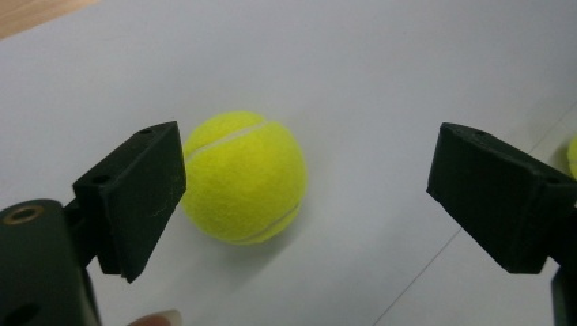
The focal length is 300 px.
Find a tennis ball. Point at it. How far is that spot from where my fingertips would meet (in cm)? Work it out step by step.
Where the fingertips would meet: at (301, 150), depth: about 10.8 cm
Tennis ball: at (242, 152), depth: about 12.6 cm
Forward = object depth - fingertip depth = 12.6 - 10.8 = 1.8 cm
Right of the fingertips: about -2.4 cm
Down from the fingertips: about 0.0 cm
Straight-line distance = sqrt(forward^2 + right^2 + down^2) = sqrt(1.8^2 + (-2.4)^2 + 0.0^2) = 3.0 cm
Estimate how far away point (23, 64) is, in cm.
20.3
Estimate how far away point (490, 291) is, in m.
0.177
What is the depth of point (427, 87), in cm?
22.9
